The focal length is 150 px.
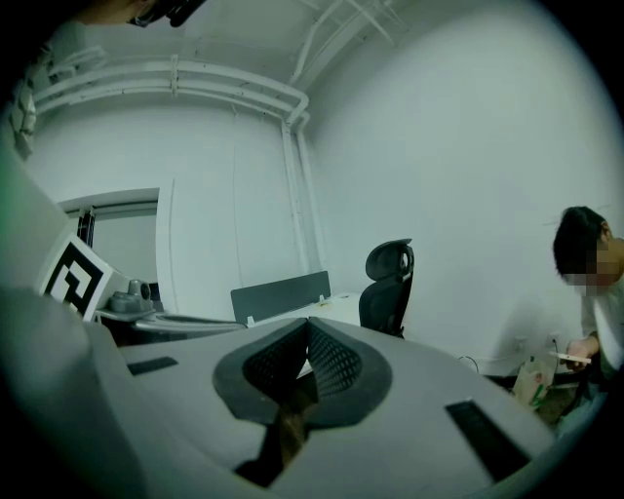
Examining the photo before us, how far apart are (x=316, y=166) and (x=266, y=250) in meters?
1.136

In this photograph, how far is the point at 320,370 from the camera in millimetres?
82

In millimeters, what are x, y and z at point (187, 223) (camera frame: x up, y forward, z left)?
(157, 843, 843)

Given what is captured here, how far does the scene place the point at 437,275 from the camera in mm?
784

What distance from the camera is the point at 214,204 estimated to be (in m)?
0.973

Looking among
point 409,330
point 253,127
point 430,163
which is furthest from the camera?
point 253,127

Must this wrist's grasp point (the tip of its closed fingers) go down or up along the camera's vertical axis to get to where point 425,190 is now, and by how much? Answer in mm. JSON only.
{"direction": "up", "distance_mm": 426}

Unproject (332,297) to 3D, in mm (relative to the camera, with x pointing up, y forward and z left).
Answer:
(-457, 1266, -205)

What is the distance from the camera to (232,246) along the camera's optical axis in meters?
1.006

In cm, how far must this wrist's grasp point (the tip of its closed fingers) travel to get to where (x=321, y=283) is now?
115.5

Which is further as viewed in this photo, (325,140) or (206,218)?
(325,140)

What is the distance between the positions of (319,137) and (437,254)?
5.459 feet

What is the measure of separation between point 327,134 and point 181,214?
159.8 cm

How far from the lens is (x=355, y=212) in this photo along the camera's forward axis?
1243mm

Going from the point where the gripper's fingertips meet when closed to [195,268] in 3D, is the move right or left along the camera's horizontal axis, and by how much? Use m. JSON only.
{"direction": "left", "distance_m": 0.752}

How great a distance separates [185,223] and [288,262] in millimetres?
834

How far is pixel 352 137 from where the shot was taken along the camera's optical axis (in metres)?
1.184

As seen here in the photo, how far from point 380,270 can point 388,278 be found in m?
0.052

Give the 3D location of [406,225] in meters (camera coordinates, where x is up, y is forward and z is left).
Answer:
(0.148, 0.934, -0.681)

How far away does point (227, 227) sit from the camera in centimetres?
100.6

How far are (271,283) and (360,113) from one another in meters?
1.689

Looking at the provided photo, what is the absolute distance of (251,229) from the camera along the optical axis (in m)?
1.108

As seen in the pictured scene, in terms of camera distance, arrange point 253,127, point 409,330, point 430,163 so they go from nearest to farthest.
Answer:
point 430,163
point 409,330
point 253,127

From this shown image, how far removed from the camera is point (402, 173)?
2.977 feet

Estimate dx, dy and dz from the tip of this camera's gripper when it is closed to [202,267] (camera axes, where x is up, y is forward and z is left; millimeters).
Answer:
(-89, 754, 716)

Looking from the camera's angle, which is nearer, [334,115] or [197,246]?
[197,246]
